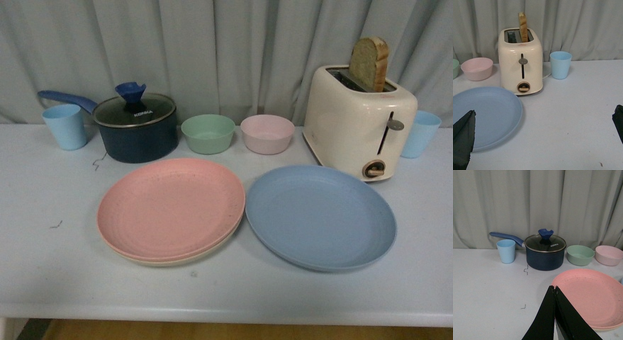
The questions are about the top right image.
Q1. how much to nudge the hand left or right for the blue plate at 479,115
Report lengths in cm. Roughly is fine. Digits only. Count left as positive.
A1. 13

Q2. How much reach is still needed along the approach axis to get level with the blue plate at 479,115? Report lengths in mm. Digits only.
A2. 265

